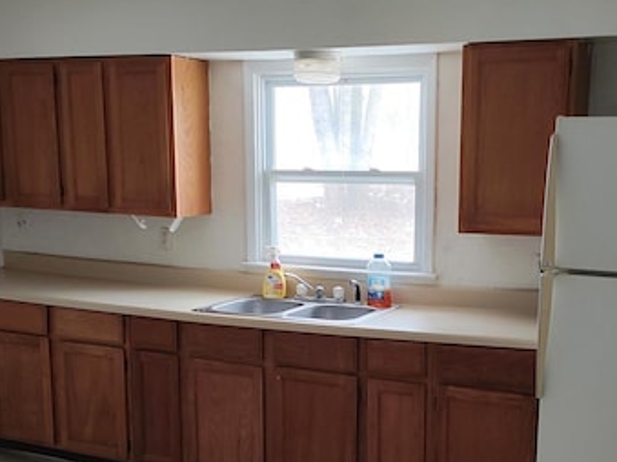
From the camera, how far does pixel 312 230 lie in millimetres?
4148

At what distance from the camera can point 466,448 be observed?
3.17m

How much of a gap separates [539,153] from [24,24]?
264 centimetres

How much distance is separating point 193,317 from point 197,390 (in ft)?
1.09

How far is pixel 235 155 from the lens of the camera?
4250 mm

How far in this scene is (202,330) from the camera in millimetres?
3680

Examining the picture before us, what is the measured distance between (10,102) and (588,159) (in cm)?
299

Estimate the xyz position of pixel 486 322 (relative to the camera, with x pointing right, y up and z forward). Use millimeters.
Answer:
(719, -370, 3354)

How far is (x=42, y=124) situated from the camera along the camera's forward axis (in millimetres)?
4370

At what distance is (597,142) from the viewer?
2.71 metres

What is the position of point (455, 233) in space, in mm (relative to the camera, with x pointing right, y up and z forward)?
(660, -14, 3760)

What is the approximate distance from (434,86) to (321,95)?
0.58m

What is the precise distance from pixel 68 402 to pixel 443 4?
8.21 ft

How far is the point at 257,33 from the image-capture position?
12.4 ft

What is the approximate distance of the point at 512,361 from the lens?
10.0ft

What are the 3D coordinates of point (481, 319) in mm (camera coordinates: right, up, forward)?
(714, -364, 3437)

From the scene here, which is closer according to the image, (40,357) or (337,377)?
(337,377)

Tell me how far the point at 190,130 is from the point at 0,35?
113cm

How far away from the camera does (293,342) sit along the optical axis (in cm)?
347

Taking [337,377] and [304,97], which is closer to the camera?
[337,377]
